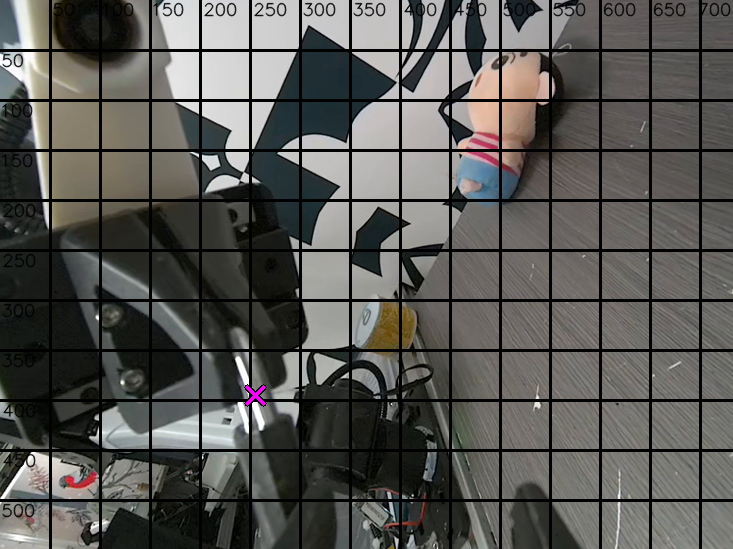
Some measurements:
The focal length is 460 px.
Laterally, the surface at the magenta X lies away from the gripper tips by 3.7cm left.
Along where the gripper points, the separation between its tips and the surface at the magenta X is 1.7cm.
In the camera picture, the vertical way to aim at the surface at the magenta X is up.
